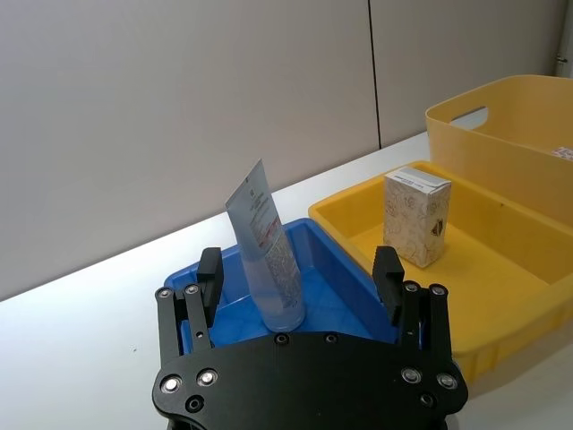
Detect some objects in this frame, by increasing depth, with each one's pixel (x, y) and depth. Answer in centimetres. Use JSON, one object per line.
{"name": "clear plastic tube", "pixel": [272, 273], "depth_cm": 28.7}
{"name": "small patterned box", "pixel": [416, 202], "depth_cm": 34.8}
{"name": "yellow plastic tray", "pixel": [506, 267], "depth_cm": 36.5}
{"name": "blue plastic tray", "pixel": [338, 296], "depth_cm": 37.3}
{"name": "yellow plastic tray", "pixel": [530, 117], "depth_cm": 50.3}

